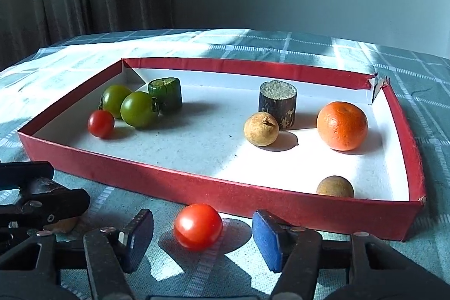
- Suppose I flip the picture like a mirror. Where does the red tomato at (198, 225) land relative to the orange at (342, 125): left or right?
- right
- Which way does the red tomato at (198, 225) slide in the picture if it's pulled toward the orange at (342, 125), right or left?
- right
